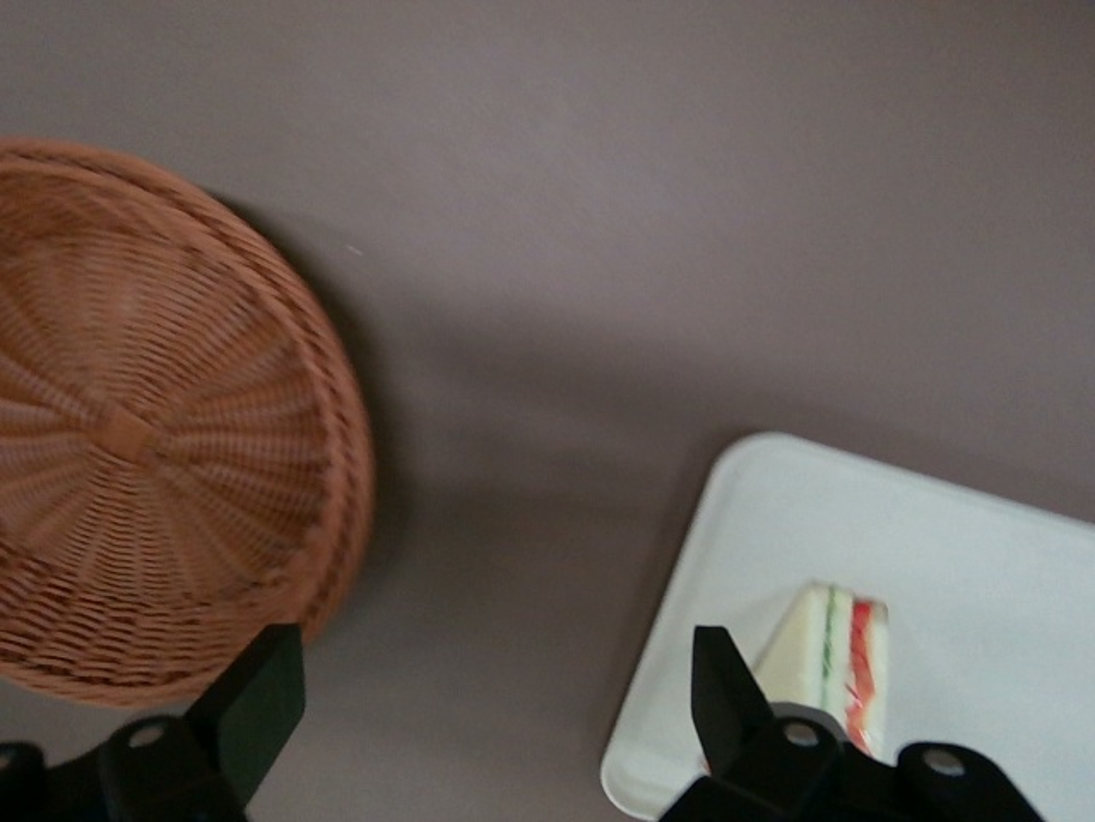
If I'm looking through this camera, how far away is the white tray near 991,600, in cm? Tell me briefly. Roughly 39.0 cm from the viewpoint.
